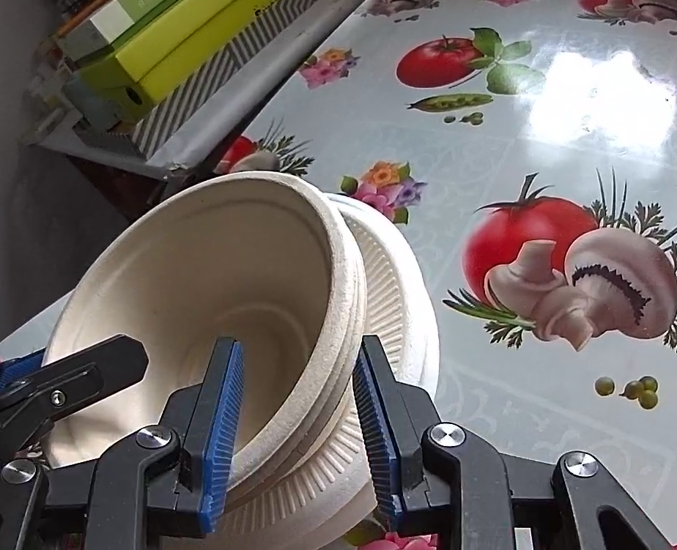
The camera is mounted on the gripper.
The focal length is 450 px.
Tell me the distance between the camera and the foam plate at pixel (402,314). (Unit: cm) About 16.6 cm from the camera.
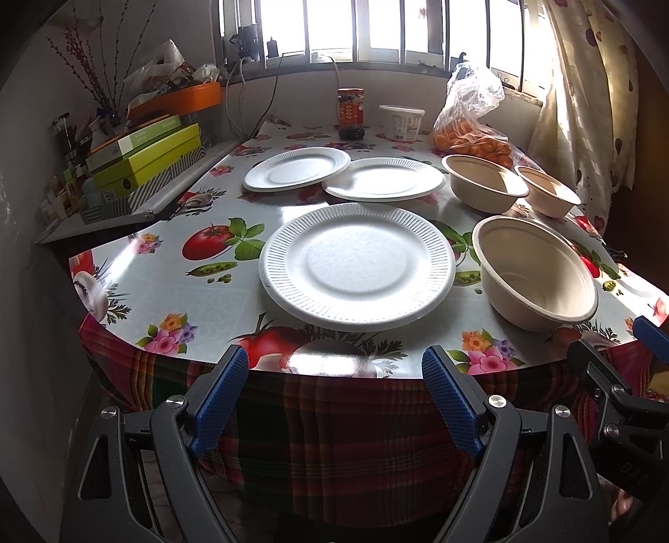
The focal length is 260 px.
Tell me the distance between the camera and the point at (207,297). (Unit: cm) About 21.4 cm from the camera.
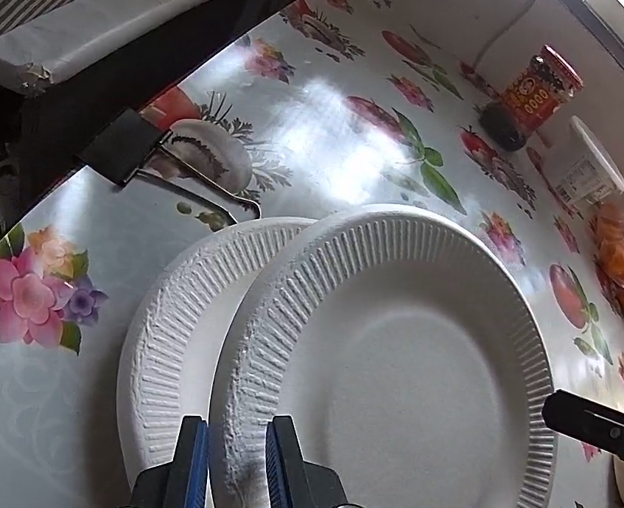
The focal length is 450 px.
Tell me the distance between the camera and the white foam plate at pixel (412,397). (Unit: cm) About 16.9 cm from the camera.
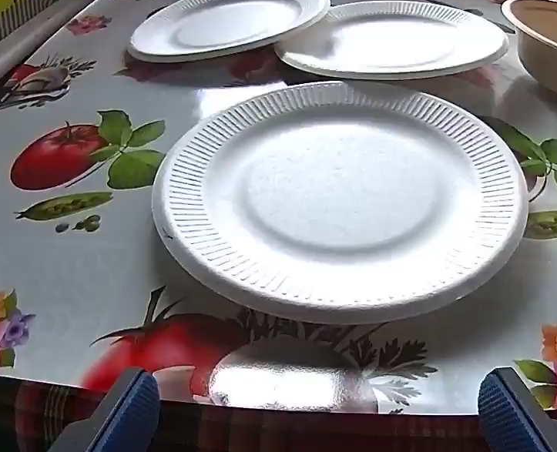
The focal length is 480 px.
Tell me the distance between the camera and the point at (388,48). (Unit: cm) About 34.1 cm from the camera.
